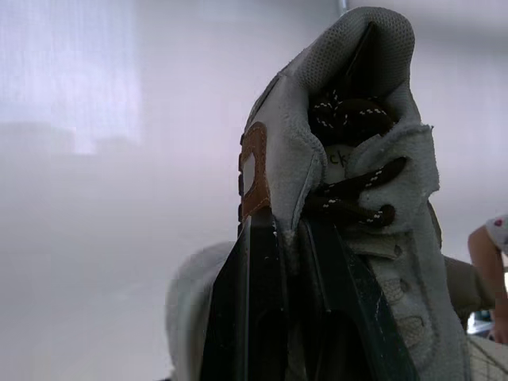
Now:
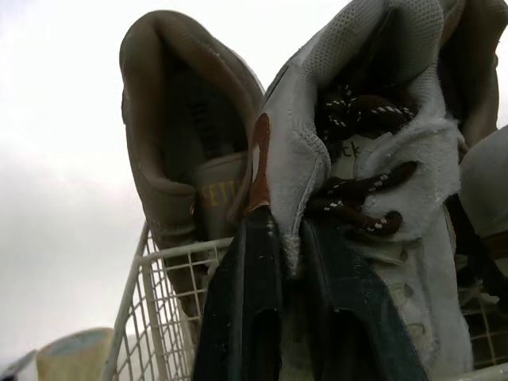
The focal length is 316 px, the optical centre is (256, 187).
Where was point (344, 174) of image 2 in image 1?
moved
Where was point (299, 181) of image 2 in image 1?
moved
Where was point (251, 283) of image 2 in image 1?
on the gripper
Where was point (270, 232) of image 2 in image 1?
on the gripper
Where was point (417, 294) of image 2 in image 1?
moved
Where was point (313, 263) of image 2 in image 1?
on the gripper
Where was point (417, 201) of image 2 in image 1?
moved
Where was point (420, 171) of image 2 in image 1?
moved
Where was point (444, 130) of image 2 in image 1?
moved
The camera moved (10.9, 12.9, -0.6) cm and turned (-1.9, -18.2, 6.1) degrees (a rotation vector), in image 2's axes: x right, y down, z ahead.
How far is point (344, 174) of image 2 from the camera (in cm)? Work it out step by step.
Same point in image 1: it moved, so can't triangulate
Depth by eye ~ 9.8 cm
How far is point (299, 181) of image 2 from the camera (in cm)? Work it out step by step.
Same point in image 1: it moved, so can't triangulate
Depth by eye ~ 8.4 cm
